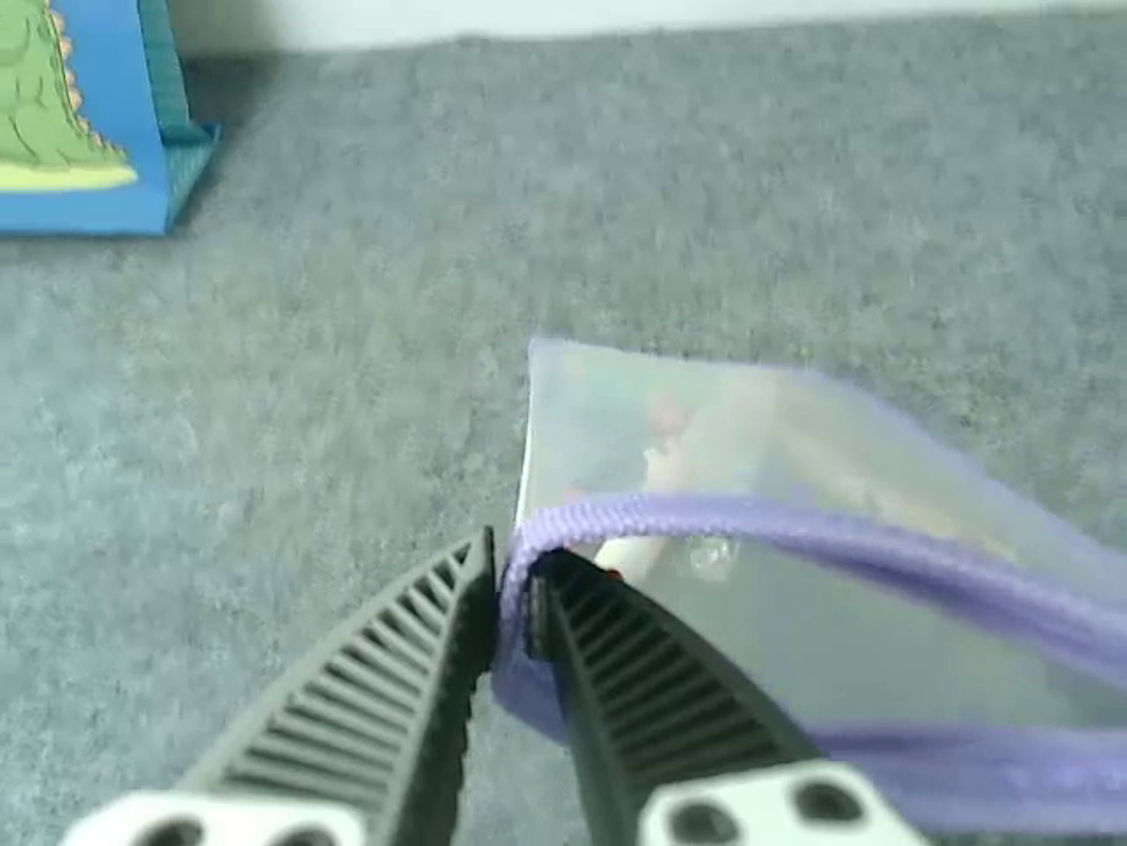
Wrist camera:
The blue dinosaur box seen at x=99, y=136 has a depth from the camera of 372 mm.
